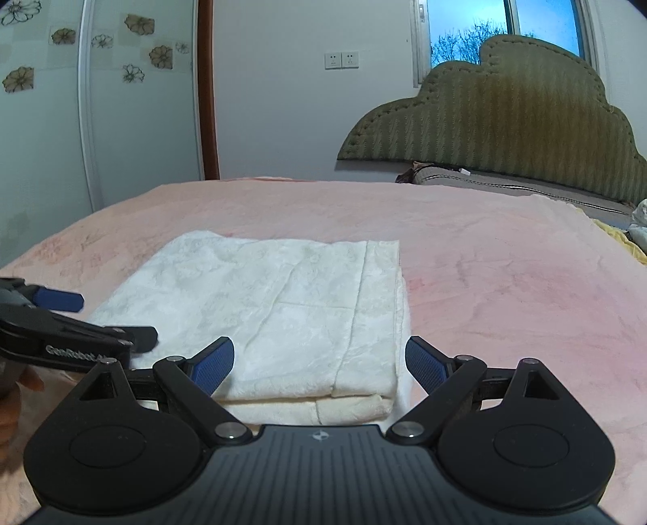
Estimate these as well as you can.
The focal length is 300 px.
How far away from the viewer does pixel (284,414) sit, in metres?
The camera is 0.145 metres from pixel (284,414).
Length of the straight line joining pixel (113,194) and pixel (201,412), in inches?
It comes to 51.0 inches.
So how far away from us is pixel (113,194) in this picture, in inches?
That's 39.0 inches.
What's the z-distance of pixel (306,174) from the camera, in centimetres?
155.2 centimetres, roughly.
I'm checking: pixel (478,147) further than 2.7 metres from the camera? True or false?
False.
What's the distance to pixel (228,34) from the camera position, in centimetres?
The depth is 124.8 centimetres.
